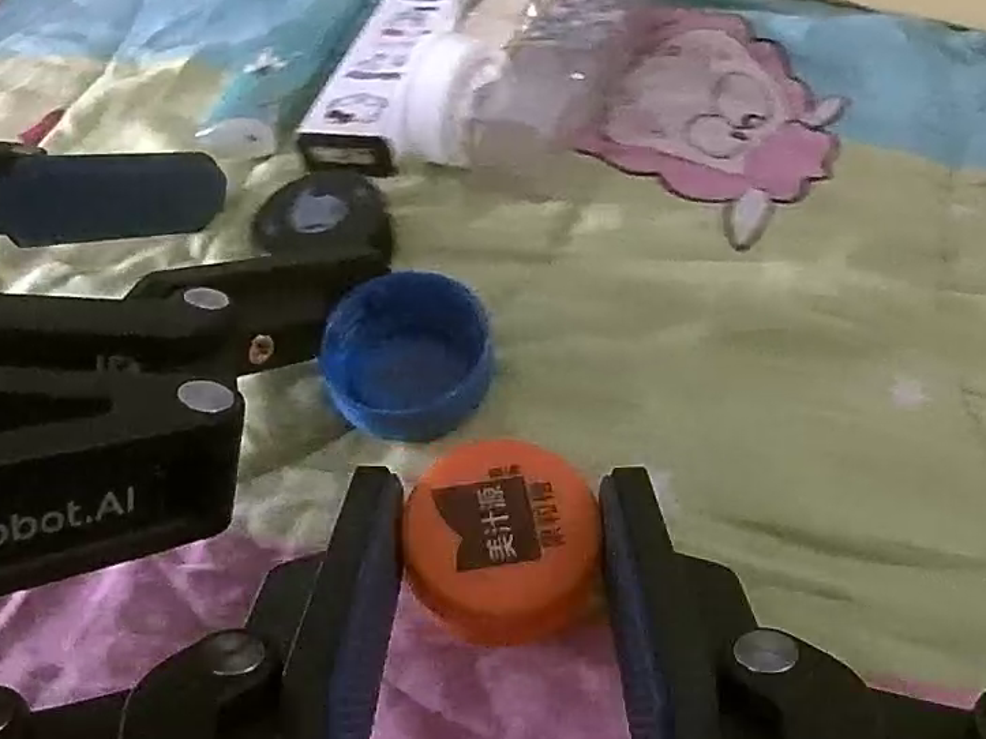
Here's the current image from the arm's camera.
- In the camera's frame, what displacement brings the orange bottle cap located at <503, 524> to where the blue cap located at <404, 359> is? Give left/right, up/down and forward/back. Roughly is fine.
- left by 2 centimetres, up by 2 centimetres, forward by 4 centimetres
- Robot gripper fingers open to 2 centimetres: is the blue cap located at <404, 359> too wide to fit between them?
- yes
